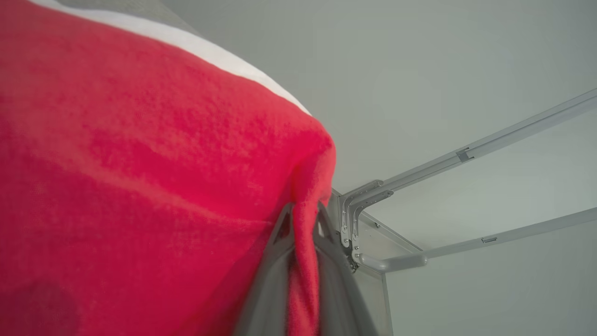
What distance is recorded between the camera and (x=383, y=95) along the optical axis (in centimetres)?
53.6

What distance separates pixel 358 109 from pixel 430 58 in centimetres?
17.6

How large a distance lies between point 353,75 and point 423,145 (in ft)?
0.983

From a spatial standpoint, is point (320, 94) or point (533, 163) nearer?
point (320, 94)

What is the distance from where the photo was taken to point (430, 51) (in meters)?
0.451

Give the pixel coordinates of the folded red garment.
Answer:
(140, 177)

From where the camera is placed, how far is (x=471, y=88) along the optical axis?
505 mm

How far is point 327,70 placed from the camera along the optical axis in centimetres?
49.9

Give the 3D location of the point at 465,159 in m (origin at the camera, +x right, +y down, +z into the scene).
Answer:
(0.482, -0.078, 0.657)

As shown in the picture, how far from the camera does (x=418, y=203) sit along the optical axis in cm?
84.6

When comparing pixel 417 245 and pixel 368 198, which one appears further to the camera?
pixel 417 245

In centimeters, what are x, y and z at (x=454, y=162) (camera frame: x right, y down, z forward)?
(46.3, -7.1, 67.5)

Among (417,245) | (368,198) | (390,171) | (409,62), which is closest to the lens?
(409,62)

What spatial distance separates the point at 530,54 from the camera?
1.432 feet

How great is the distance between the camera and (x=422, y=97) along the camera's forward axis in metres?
0.533

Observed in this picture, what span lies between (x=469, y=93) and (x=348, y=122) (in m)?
0.279

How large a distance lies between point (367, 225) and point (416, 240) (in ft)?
1.054

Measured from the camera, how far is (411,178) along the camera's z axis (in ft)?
2.432
